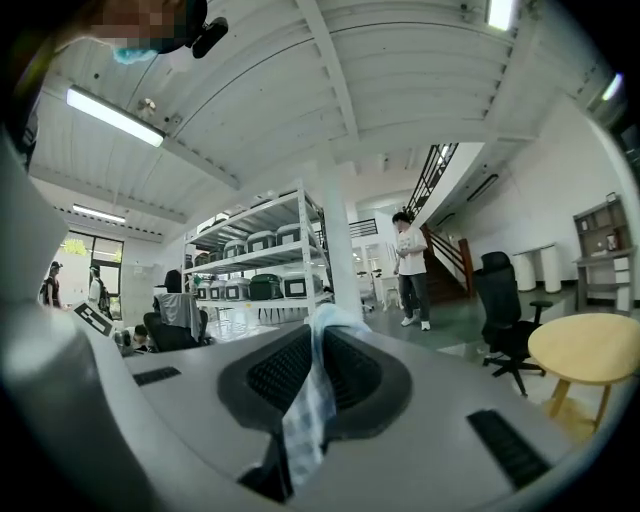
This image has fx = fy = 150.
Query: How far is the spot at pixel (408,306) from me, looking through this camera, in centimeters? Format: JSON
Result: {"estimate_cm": 199.0}
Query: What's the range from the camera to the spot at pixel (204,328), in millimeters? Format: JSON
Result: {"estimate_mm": 990}
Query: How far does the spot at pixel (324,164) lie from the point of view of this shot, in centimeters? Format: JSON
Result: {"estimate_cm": 165.3}
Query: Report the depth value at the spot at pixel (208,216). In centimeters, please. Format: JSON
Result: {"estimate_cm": 253.5}
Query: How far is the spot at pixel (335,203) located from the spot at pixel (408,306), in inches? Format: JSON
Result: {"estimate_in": 70.9}
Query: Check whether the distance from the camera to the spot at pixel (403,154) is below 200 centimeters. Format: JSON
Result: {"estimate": false}
